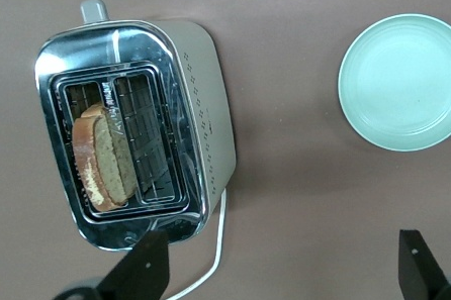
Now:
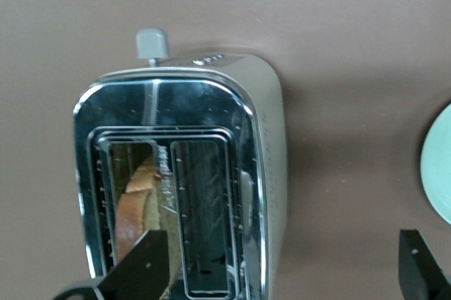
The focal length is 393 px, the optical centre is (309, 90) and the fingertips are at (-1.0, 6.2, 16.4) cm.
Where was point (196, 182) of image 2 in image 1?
[138, 111]
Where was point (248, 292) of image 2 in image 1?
[189, 193]
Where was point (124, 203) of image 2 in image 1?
[78, 123]
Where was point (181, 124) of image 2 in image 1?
[117, 63]
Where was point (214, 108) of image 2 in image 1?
[140, 47]
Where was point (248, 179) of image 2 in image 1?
[174, 100]
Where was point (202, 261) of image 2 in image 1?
[154, 178]
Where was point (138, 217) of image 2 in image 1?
[89, 132]
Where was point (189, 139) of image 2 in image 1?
[126, 76]
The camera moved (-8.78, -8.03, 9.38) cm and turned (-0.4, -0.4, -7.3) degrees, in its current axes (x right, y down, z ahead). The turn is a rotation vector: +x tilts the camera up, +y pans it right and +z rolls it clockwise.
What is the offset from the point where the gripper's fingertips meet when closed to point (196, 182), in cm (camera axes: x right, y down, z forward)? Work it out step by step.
Same point in image 1: (138, 111)
Lens distortion: small
With the camera's turn undone = (138, 111) rotated by (0.4, 0.4, 7.3) degrees = (140, 87)
Disparity in y = 87 - 182 = -95 px
Pixels from centre = 87 - 90 = -3 px
Depth = (focal length * move down - pixels from centre * move ahead) / disparity = (393 * (-8.03) - (-3) * 9.38) / (-95) = (-3155.79 - (-28.14)) / (-95) = -3127.65 / (-95) = 32.9 cm
Right of the camera = (x - centre x) * depth / focal length = (196 - 309) * 32.9 / 393 = -9.5 cm
Down from the camera = (y - centre y) * depth / focal length = (182 - 90) * 32.9 / 393 = 7.7 cm
Offset = (right, down, depth) - fingertips = (-9.5, 7.7, 32.9) - (-1.0, 6.2, 16.4) = (-8.5, 1.5, 16.5) cm
If I closed now, would that point be between the fingertips? no
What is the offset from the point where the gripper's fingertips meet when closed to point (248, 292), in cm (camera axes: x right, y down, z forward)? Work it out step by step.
Same point in image 1: (189, 193)
Lens distortion: small
With the camera's turn undone = (189, 193) rotated by (0.4, 0.4, 7.3) degrees = (180, 174)
Disparity in y = 174 - 292 = -118 px
Pixels from centre = 174 - 90 = 84 px
Depth = (focal length * move down - pixels from centre * move ahead) / disparity = (393 * (-8.03) - 84 * 9.38) / (-118) = (-3155.79 - 787.92) / (-118) = -3943.71 / (-118) = 33.4 cm
Right of the camera: about -5.3 cm
Down from the camera: about 17.3 cm
Offset = (right, down, depth) - fingertips = (-5.3, 17.3, 33.4) - (-1.0, 6.2, 16.4) = (-4.3, 11.1, 17.0) cm
If I closed now, would that point be between the fingertips? no
